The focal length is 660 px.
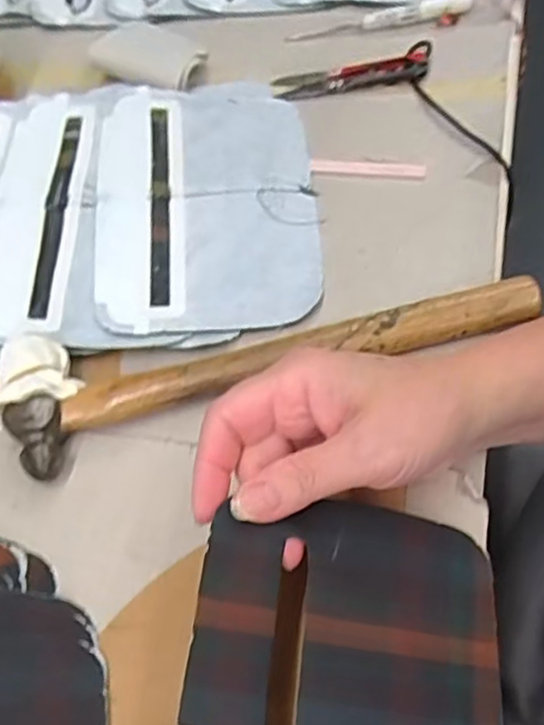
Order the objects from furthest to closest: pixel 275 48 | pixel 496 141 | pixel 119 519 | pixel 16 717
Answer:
pixel 275 48 → pixel 496 141 → pixel 119 519 → pixel 16 717

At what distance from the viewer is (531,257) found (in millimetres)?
1813

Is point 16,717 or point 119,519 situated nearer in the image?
point 16,717

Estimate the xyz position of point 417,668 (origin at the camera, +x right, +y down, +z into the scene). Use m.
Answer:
(0.060, 0.126, 0.249)

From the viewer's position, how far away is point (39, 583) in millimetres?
308

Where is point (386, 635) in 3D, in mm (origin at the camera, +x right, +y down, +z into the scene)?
(47, 113, 254)

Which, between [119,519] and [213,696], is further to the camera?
[119,519]

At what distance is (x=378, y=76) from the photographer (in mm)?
485

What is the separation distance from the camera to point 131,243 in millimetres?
417

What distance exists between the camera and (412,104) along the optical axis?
471 millimetres

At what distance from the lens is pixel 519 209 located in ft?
5.88

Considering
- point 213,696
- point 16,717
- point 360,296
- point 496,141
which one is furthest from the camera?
point 496,141

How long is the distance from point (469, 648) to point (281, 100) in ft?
1.26

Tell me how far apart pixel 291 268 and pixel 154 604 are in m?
0.21

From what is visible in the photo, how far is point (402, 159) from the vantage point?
44.2 cm

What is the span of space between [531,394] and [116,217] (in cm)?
27.0

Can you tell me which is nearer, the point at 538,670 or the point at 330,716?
the point at 330,716

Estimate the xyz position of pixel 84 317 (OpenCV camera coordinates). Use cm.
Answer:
(-10.4, -2.1, 38.9)

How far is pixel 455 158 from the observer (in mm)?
436

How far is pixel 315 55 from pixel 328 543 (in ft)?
1.25

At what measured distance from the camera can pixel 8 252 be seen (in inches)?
16.66

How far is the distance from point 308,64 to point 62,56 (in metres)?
0.18

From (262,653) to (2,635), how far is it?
122 millimetres
